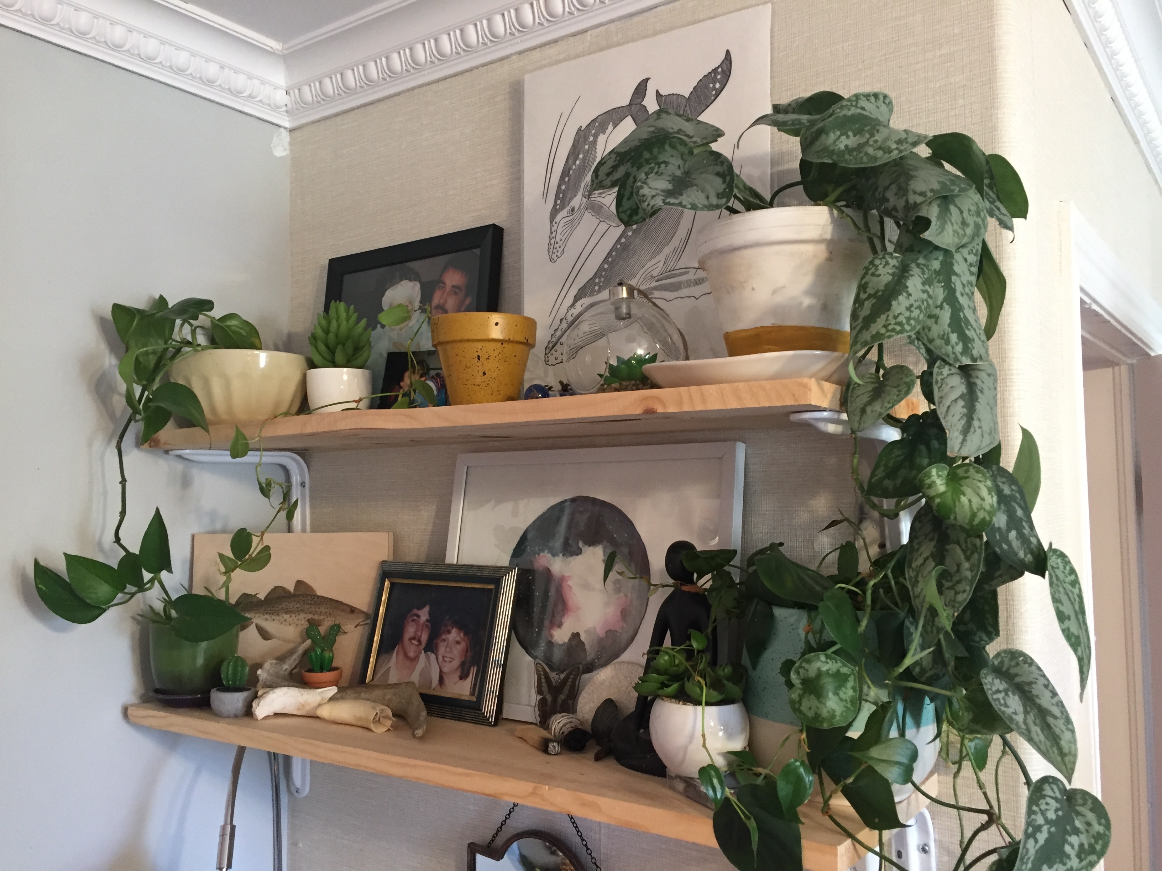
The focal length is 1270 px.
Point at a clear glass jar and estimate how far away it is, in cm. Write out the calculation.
Location: (617, 336)
Endpoints: (564, 355), (669, 316)
Size in the image = √((669 - 564)² + (355 - 316)²) = 112 px
Real size ≈ 12.2 cm
Distance from the camera = focal length × real size / size in the image = 1270 × 12.2 / 112 = 138.3 cm
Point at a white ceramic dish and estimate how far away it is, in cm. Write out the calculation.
Location: (751, 369)
Endpoints: (646, 374), (846, 362)
Size in the image = √((846 - 646)² + (374 - 362)²) = 200 px
Real size ≈ 19.1 cm
Distance from the camera = focal length × real size / size in the image = 1270 × 19.1 / 200 = 121.3 cm
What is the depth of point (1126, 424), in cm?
214.6
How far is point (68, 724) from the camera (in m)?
1.59
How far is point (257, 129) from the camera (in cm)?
186.1
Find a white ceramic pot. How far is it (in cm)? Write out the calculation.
Location: (783, 278)
Endpoints: (699, 265), (855, 284)
Size in the image = √((855 - 699)² + (284 - 265)²) = 157 px
Real size ≈ 15.3 cm
Distance from the camera = focal length × real size / size in the image = 1270 × 15.3 / 157 = 123.8 cm
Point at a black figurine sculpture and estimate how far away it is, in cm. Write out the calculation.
Location: (678, 632)
Endpoints: (631, 769), (691, 544)
Size in the image = √((691 - 631)² + (769 - 544)²) = 233 px
Real size ≈ 24.3 cm
Distance from the camera = focal length × real size / size in the image = 1270 × 24.3 / 233 = 132.5 cm
